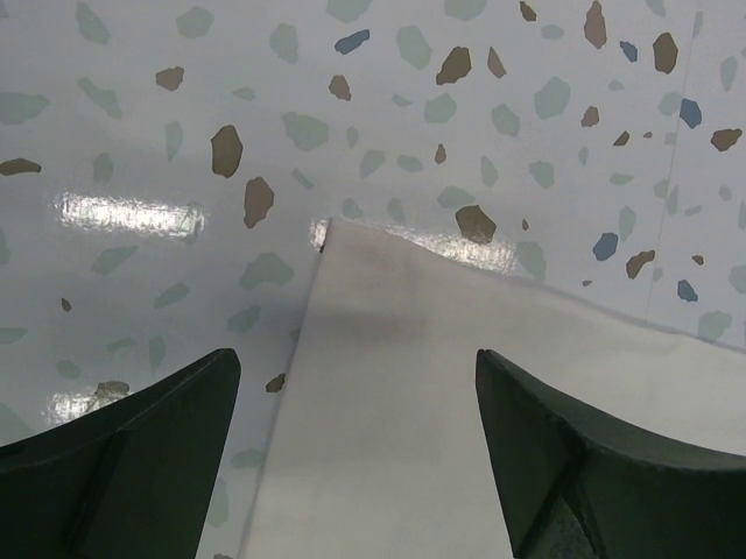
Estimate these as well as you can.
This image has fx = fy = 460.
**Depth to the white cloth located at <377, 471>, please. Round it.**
21 cm

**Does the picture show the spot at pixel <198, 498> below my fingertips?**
yes

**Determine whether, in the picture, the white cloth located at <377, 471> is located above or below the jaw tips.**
below

